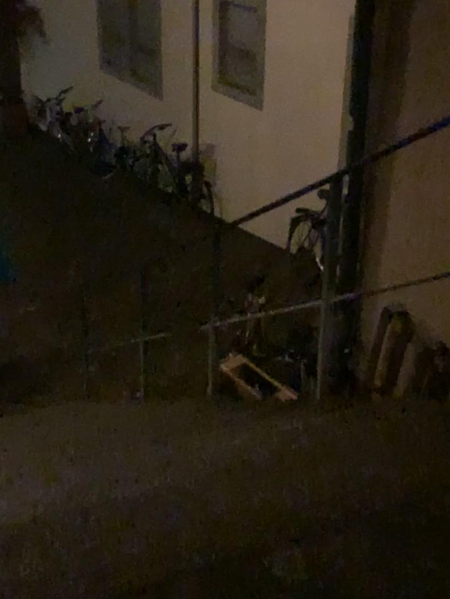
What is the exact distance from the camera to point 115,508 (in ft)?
6.50

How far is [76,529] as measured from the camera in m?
1.91

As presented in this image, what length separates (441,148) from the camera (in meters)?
4.52

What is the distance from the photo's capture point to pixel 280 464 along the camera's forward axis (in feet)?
7.43

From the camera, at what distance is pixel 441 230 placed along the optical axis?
4657mm

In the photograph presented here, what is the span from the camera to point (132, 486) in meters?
2.14

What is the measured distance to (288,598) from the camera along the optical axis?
175cm

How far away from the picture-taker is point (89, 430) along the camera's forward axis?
3.69 meters

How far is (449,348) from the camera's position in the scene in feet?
15.6
